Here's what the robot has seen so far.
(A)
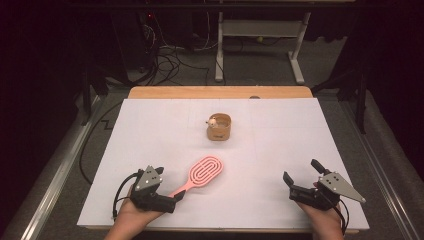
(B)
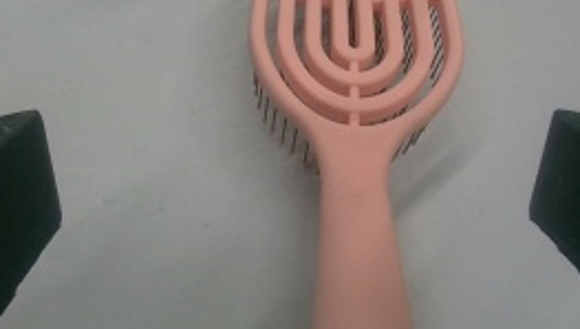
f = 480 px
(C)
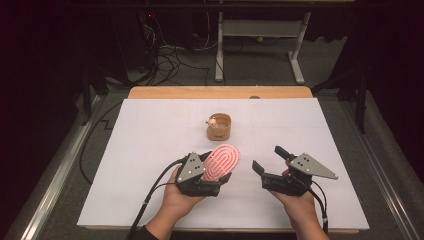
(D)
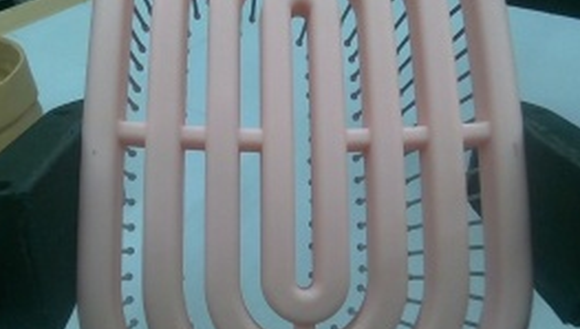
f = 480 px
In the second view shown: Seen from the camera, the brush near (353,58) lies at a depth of 16 centimeters.
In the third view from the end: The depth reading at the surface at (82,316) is 14 centimeters.
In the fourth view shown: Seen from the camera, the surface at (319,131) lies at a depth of 8 centimeters.
